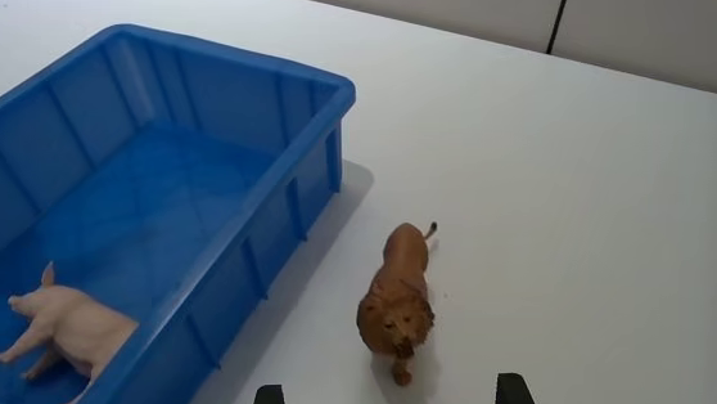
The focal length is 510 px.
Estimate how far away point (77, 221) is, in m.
0.316
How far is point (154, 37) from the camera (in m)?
0.325
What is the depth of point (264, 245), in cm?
26.6
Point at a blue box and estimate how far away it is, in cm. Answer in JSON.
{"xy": [165, 164], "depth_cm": 35.1}
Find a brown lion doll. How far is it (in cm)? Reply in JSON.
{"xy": [396, 318], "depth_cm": 20.2}
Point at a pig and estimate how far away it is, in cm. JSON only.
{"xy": [79, 330], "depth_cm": 23.4}
